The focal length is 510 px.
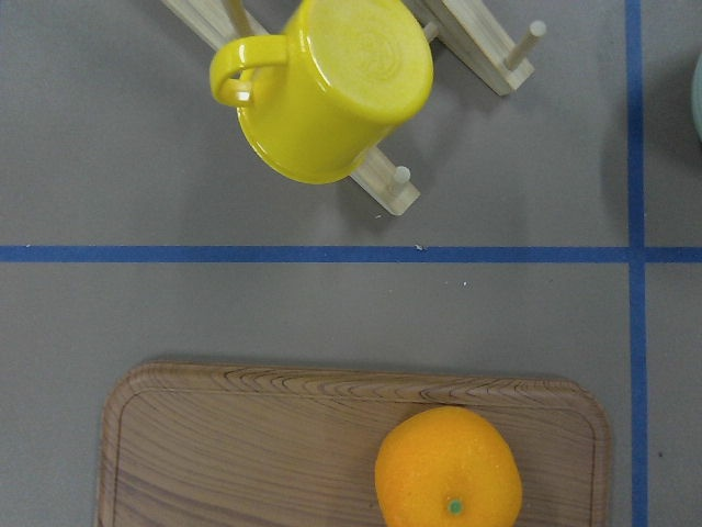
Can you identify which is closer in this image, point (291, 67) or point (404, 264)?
point (291, 67)

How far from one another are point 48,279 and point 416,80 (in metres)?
0.25

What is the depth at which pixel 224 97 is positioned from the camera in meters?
0.23

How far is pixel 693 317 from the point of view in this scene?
31.1 cm

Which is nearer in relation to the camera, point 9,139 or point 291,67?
point 291,67

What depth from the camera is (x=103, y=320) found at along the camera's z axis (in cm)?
31.1

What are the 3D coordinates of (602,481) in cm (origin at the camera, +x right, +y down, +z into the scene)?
(14.7, 12.6, 29.7)

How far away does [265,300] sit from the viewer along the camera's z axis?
31.2cm

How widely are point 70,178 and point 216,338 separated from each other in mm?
134

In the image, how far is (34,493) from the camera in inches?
12.10

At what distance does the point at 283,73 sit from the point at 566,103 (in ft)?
0.64

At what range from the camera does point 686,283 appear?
311 mm

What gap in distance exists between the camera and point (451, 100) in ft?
1.03

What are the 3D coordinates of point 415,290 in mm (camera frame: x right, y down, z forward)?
(39, 15, 312)

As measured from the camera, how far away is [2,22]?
315 millimetres

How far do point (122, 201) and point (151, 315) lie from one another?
0.07 metres

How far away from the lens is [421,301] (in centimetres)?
31.2

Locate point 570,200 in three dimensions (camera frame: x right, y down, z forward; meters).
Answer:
(0.135, -0.040, 0.313)

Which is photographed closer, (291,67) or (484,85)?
(291,67)

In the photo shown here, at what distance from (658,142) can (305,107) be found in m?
0.23

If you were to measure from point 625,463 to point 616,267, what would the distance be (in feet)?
0.39
